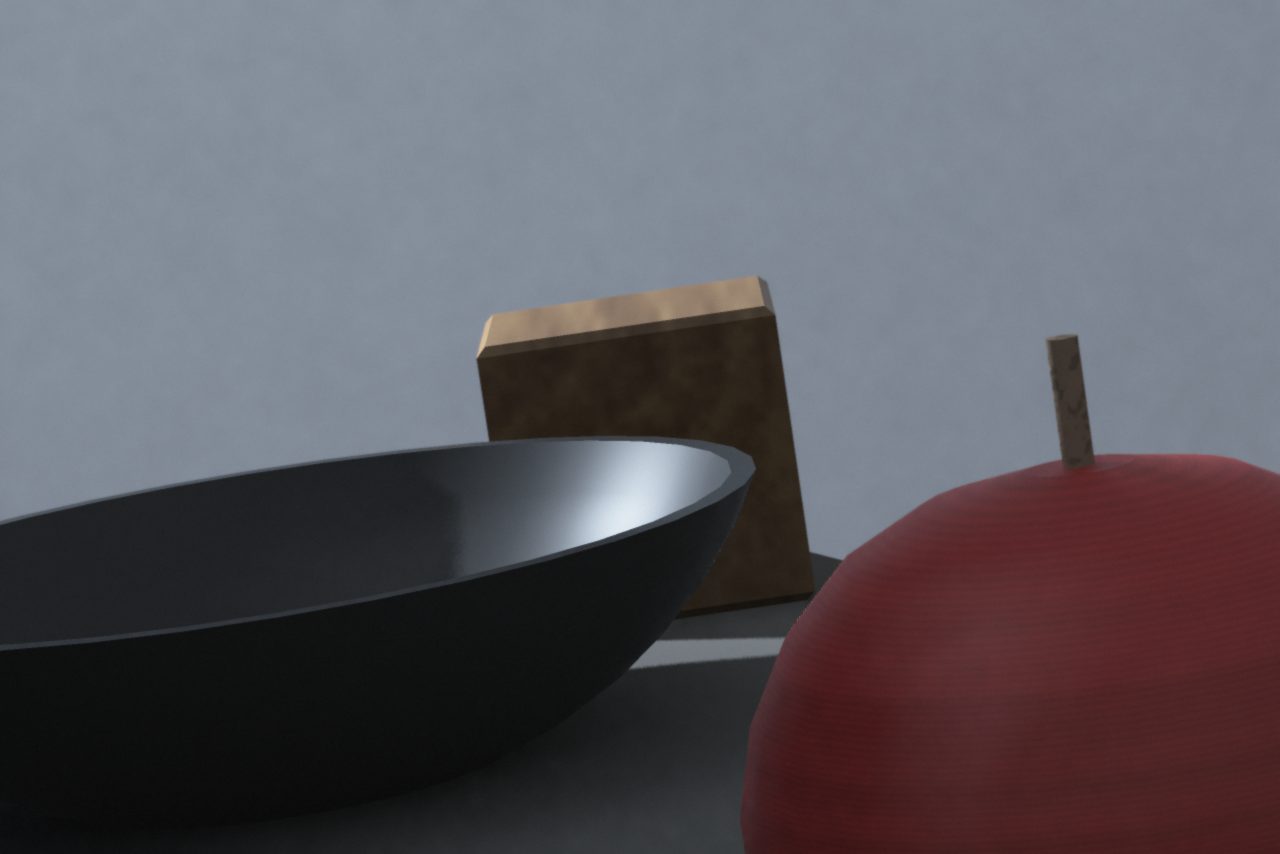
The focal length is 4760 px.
Could you check which is nearer to the camera, the bowl located at (347, 663) or the surface at (847, 622)?
Answer:
The surface at (847, 622).
Quick one: the surface at (1107, 800) nearer the lens than the surface at (1006, 91)?
Answer:
Yes.
Which of these is closer to the viewer: the surface at (1247, 52) or the surface at (770, 594)?
Answer:
The surface at (770, 594).
